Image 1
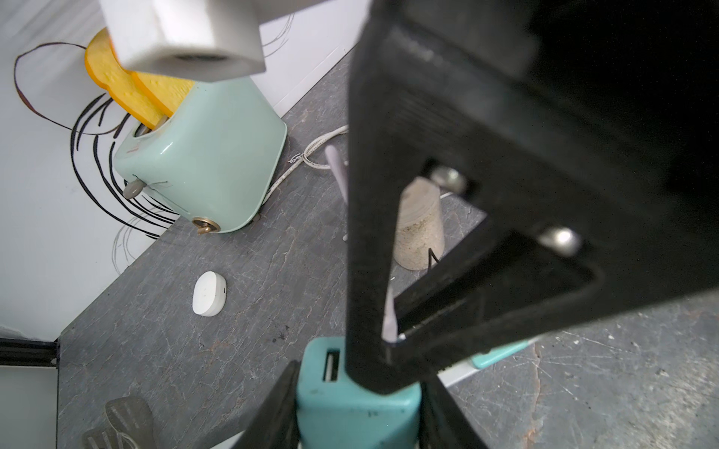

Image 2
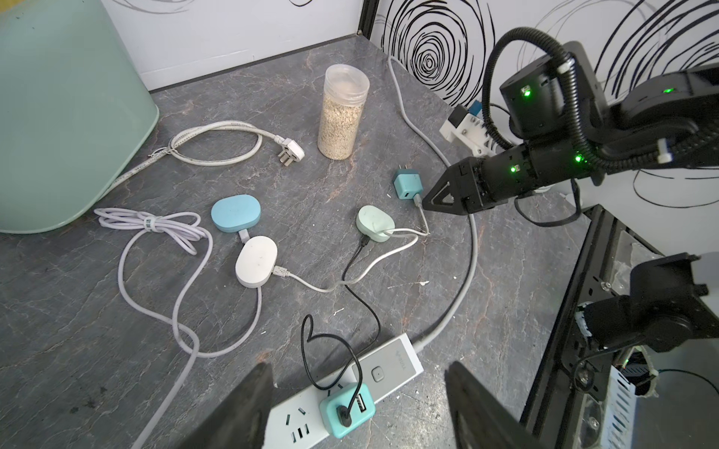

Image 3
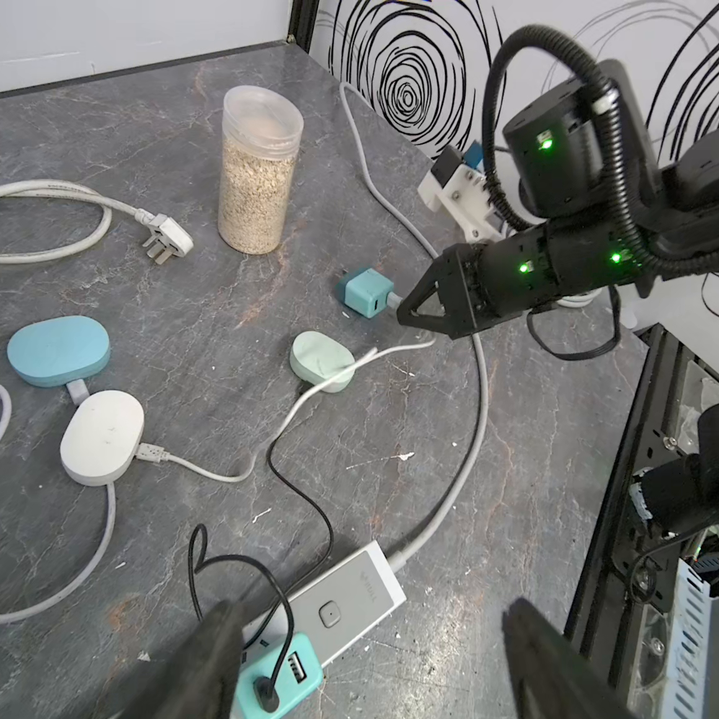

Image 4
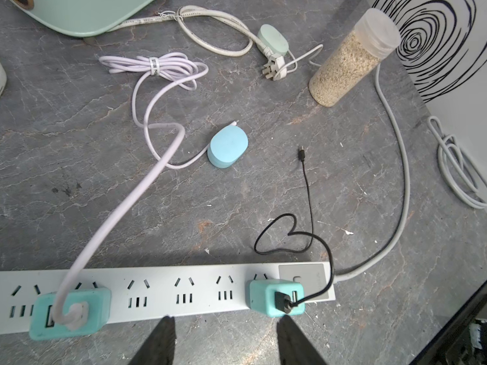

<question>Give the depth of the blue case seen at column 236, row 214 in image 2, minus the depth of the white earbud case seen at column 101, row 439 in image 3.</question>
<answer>5.5cm.</answer>
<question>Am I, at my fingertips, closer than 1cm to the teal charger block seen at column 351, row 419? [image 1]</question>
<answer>No.</answer>
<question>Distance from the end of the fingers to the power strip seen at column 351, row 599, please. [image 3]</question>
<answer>19.9cm.</answer>
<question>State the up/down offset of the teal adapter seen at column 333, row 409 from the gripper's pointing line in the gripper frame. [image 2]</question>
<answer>13.7cm down.</answer>
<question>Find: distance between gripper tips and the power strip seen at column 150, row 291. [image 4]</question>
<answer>13.4cm.</answer>
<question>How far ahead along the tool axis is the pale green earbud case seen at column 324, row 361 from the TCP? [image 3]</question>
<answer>26.8cm.</answer>
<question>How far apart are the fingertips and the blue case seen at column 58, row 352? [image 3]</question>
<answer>30.1cm.</answer>
